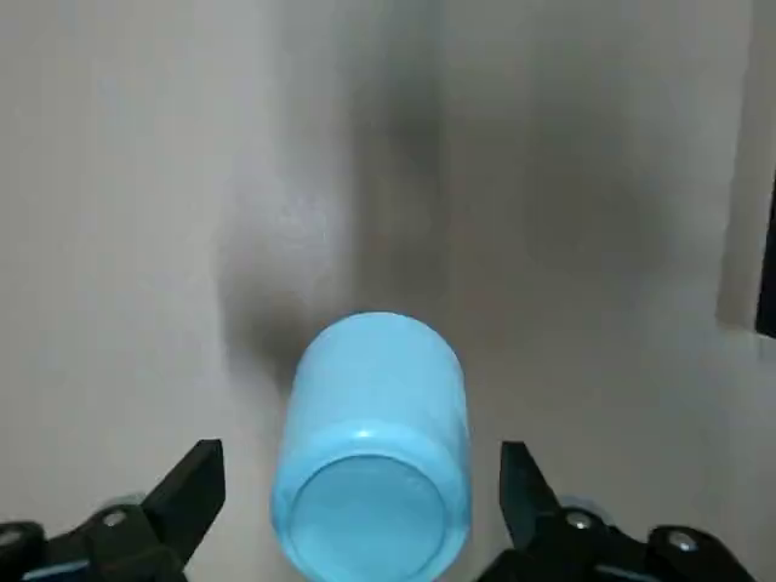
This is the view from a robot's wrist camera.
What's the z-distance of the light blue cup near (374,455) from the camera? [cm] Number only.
12.2
